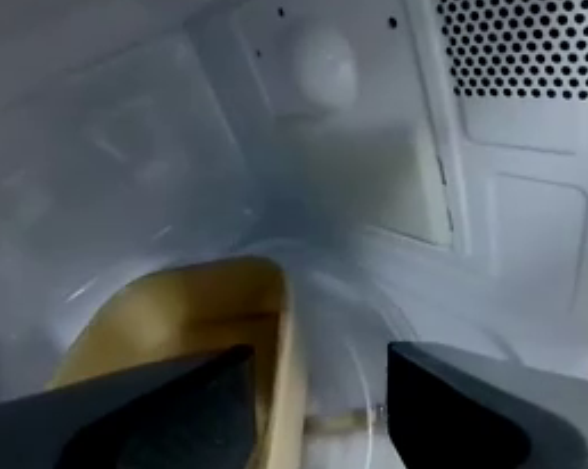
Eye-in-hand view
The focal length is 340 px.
Between the surface at [370, 169] and the surface at [513, 58], which is further from where the shot was taken? surface at [370, 169]
In this picture, how far from the camera is the surface at [374, 55] in cm? Just the number. 11.6
Depth estimate for the surface at [543, 190], please. Use cm. Just the number. 9.7
Is the surface at [438, 62] at less than 20 cm from the camera? yes
Please report the distance between the lens and the surface at [482, 55]. Use cm. Just the number. 8.5
How far does the camera sit from the surface at [486, 28] in cm? Just the number. 8.0
Please compute the straight-line distance between the surface at [543, 190] and the surface at [370, 169]. Use cm. Just the number. 8.1
Quick check: how far is the surface at [513, 58] from the surface at [482, 55] in cm? Just the number. 1.0
